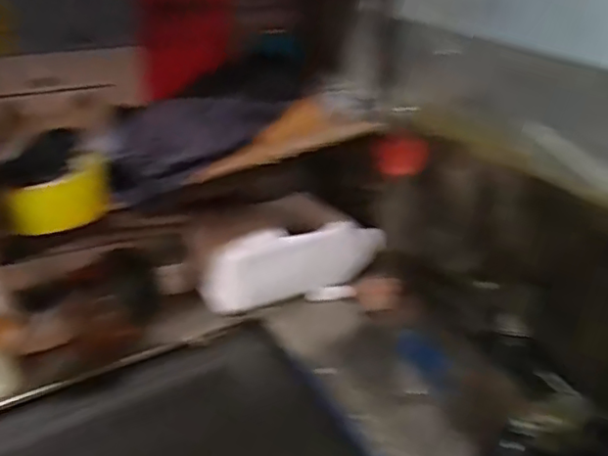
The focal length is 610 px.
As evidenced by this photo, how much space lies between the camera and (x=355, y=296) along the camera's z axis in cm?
101.1

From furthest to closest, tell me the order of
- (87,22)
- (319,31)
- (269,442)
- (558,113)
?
1. (319,31)
2. (87,22)
3. (269,442)
4. (558,113)

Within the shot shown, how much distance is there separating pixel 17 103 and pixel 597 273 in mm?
862

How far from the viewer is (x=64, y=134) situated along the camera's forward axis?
773mm

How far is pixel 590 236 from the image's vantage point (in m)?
0.843

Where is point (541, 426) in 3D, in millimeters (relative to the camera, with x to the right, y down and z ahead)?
(249, 207, 633)

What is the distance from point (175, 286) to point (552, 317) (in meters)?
0.597

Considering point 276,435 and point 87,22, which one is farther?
point 87,22

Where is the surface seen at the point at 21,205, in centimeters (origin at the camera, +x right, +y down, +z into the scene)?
(-32.4, -2.6, 69.4)

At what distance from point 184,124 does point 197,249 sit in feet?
0.831

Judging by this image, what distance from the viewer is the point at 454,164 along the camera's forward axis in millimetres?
871

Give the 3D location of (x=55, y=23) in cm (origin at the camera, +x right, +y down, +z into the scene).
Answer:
(-35.2, -28.9, 85.8)

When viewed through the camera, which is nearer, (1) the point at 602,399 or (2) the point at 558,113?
(2) the point at 558,113

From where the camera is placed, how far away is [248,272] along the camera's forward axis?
922 millimetres

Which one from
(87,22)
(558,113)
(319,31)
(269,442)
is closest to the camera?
(558,113)

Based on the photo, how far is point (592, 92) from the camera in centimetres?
62.4

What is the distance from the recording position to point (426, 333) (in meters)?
1.027

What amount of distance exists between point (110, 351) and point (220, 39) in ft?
1.719

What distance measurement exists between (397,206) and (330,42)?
29.9 centimetres

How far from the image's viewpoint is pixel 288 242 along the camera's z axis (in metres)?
0.935

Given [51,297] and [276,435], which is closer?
[276,435]

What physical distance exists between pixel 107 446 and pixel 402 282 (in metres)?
0.534

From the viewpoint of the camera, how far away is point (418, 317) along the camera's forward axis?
1038 mm
